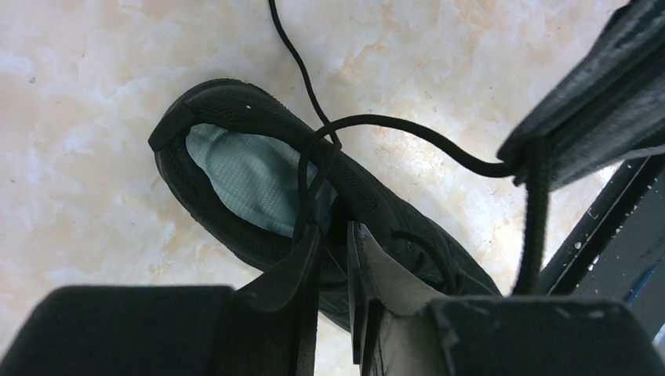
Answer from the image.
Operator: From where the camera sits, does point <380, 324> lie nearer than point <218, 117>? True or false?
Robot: True
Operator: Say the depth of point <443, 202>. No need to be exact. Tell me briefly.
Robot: Close to 28 cm.
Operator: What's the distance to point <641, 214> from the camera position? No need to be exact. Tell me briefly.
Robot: Point <641, 214> sits about 33 cm away.
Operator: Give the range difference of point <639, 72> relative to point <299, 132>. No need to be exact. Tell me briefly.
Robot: My estimate is -10 cm.
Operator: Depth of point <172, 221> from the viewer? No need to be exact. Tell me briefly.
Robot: Roughly 23 cm.
